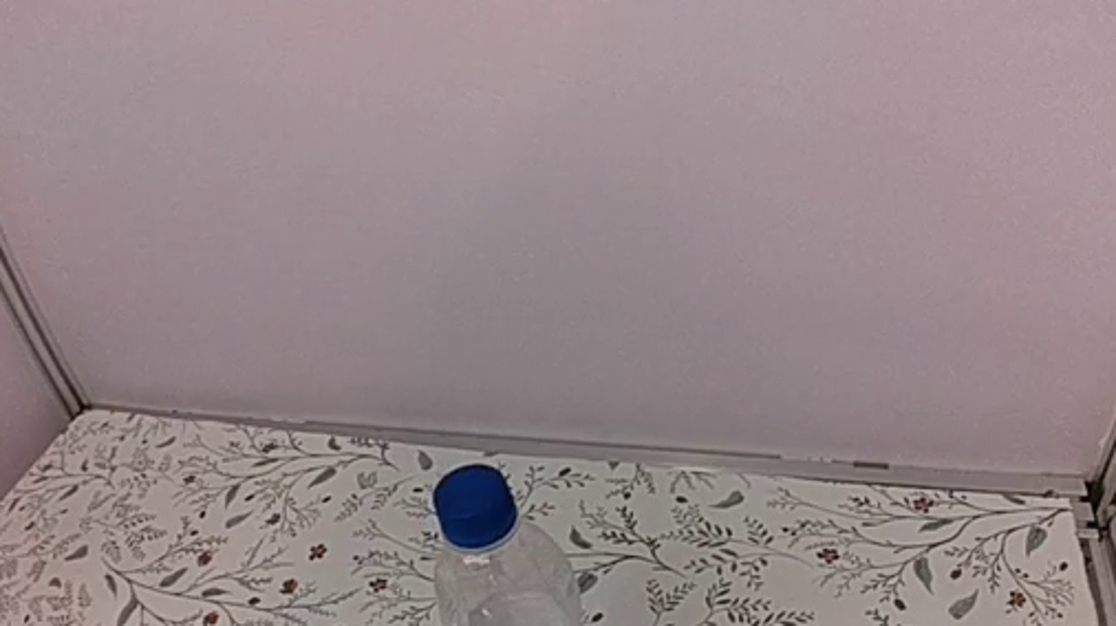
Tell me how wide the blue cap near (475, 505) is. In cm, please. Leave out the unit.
2.8
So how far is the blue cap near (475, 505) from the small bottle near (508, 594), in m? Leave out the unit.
0.043
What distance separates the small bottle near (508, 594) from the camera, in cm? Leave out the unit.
29.2
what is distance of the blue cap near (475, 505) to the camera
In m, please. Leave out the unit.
0.273
